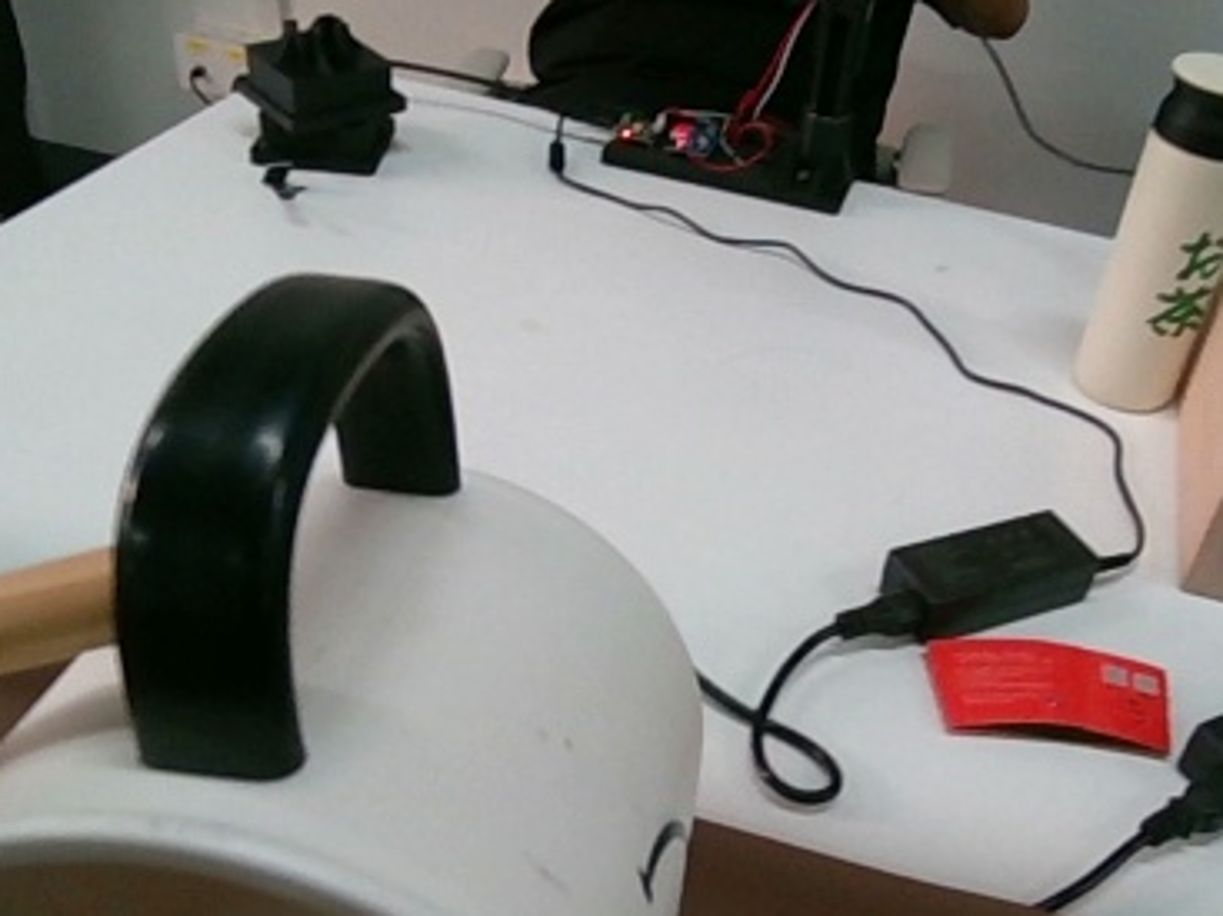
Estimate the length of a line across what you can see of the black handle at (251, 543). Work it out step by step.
Physical size: about 4.7 cm
Edge pixels: (140, 738), (398, 287)
Size in the image = sqrt((398 - 140)^2 + (738 - 287)^2) = 520 px
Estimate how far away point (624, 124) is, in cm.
104.2
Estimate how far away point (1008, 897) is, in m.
0.528
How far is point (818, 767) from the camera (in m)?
0.566
